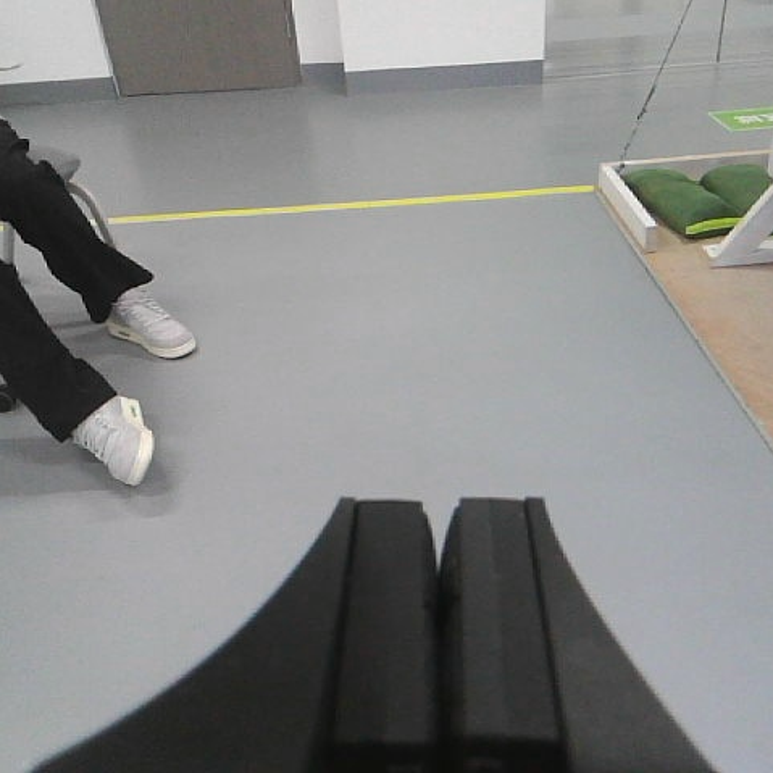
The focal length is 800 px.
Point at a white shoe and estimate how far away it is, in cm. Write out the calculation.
Pixel: (113, 433)
Edges: (103, 461), (141, 417)
Size in the image = √((141 − 103)² + (461 − 417)²) = 58 px
Real size ≈ 10.5 cm
Distance from the camera = focal length × real size ÷ size in the image = 800 × 10.5 ÷ 58 = 144.8 cm
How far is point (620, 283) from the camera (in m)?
2.105
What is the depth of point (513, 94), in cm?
372.2
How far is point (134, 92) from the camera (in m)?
4.047
